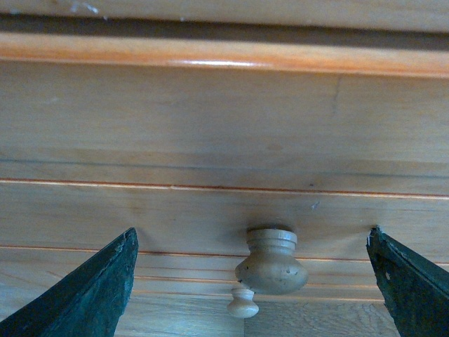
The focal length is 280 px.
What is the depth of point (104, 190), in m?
0.080
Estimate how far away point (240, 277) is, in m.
0.095
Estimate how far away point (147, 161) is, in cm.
6.6
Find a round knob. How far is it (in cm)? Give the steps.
Pixel: (242, 307)
Endpoints: (229, 303), (255, 303)
Size in pixels = 255 - 229 = 26 px
Physical size: about 2.0 cm
Depth = focal length * physical size / size in pixels = 280 * 2.0 / 26 = 21.5 cm
